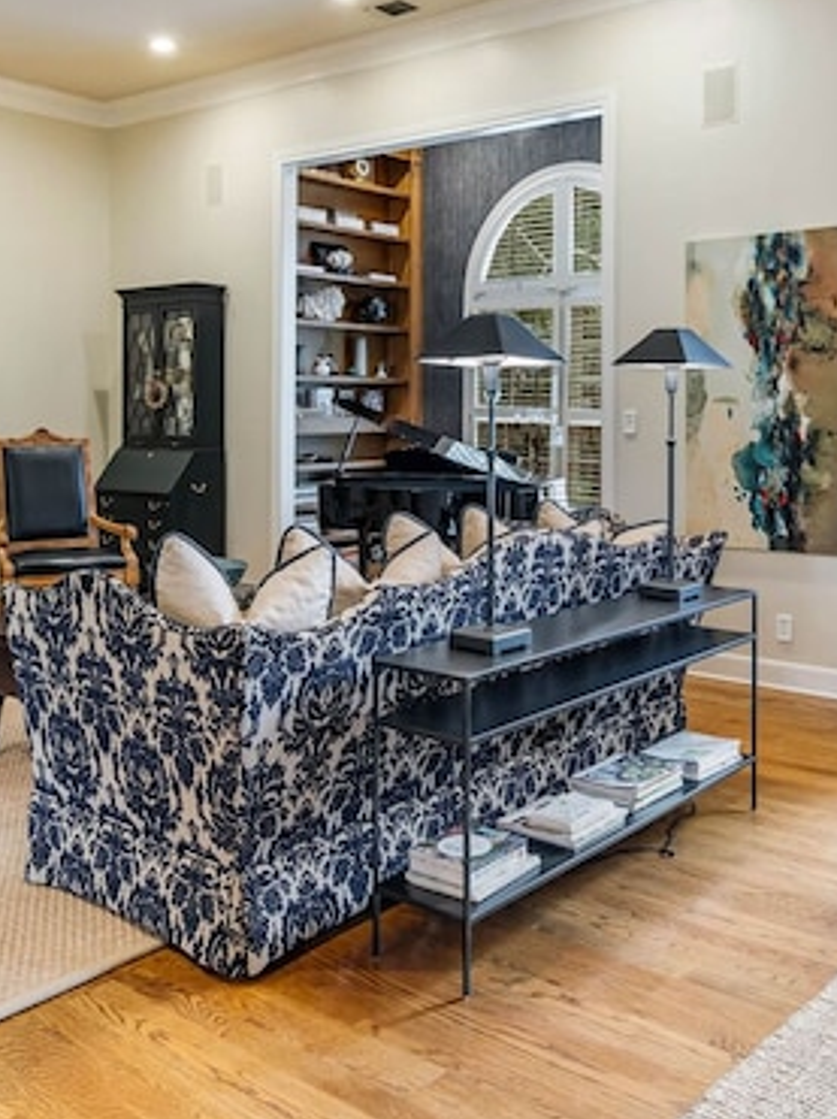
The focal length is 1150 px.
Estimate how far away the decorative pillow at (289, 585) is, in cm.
269.5
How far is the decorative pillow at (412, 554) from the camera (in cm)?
303.5
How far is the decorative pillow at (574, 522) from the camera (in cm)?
371.7
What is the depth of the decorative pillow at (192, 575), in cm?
265.2
